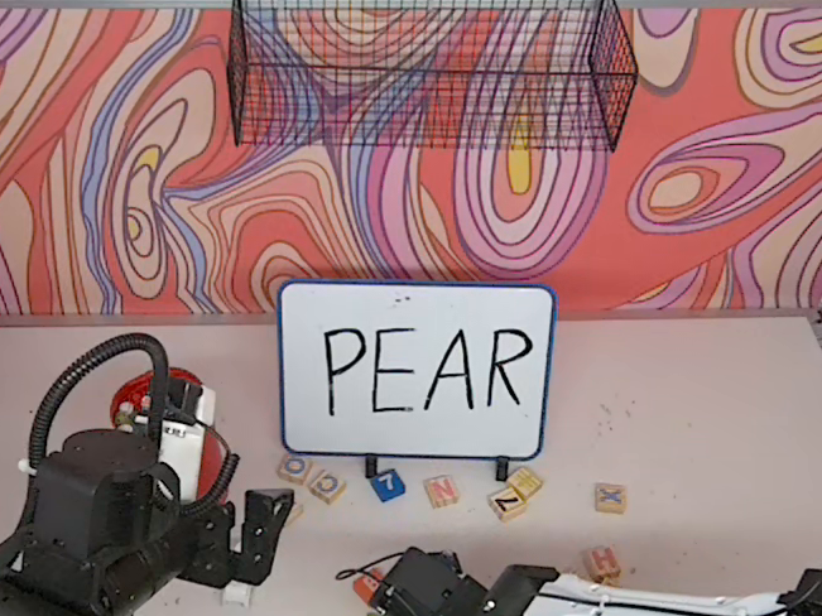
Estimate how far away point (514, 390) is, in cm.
102.3
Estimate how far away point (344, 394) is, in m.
1.041
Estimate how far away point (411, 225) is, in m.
1.165
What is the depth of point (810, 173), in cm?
110.5
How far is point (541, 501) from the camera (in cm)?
104.7
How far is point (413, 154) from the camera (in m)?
1.093
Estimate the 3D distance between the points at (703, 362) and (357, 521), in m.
0.504
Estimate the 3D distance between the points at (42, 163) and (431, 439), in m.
0.556
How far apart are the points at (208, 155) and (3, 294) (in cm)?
36.5
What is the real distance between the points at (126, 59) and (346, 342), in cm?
38.1
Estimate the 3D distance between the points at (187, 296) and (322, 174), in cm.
26.0
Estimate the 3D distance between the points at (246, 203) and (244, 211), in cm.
1.0
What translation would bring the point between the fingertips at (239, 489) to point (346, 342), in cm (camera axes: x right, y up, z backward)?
8.3, 13.6, -26.4
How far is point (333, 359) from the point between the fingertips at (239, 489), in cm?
31.0
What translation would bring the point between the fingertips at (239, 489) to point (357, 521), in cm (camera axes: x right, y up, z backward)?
9.6, -6.3, -29.4
